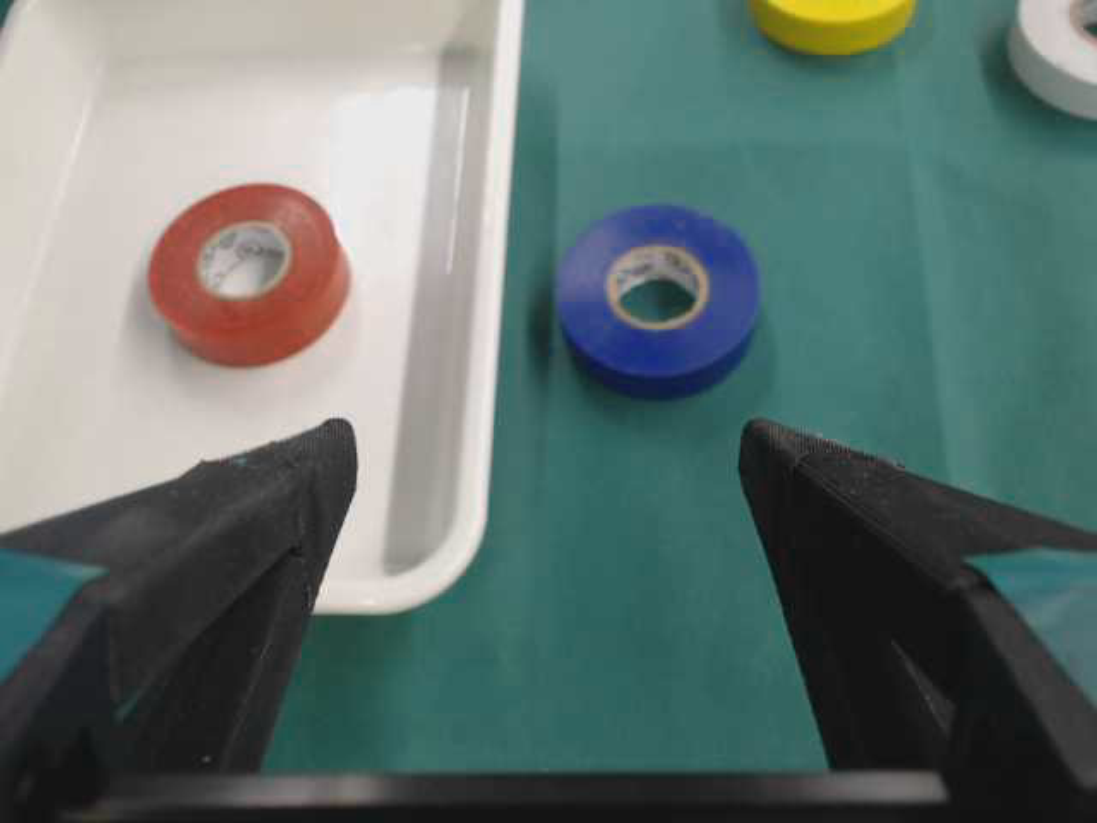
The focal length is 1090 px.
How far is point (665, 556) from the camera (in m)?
0.37
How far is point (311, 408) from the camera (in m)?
0.41
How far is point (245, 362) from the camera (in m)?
0.42
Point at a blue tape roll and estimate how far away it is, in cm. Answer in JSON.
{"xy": [676, 359], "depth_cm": 38.7}
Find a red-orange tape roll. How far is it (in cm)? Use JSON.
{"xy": [249, 273], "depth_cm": 43.5}
